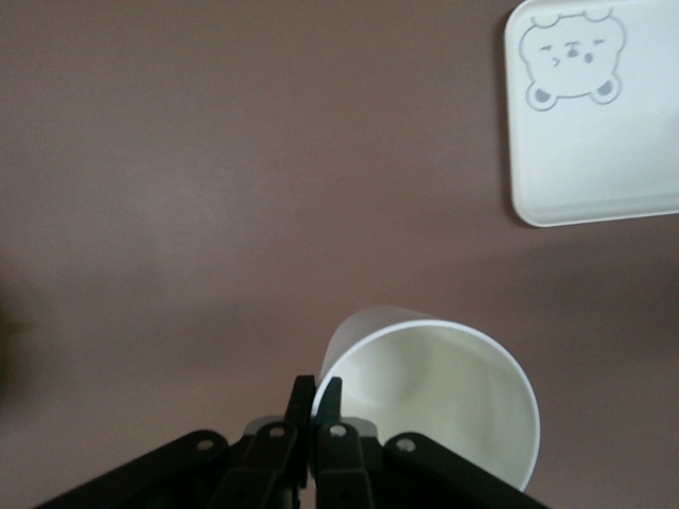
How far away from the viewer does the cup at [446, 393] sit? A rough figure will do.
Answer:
20 centimeters.
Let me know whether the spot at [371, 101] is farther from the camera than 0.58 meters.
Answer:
No.
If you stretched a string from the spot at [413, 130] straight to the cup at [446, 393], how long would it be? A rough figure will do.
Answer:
30 centimeters.
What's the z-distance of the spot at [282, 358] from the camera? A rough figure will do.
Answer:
46 centimeters.
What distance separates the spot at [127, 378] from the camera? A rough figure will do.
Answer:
47 centimeters.
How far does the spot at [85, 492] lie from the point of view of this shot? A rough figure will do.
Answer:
9 centimeters.
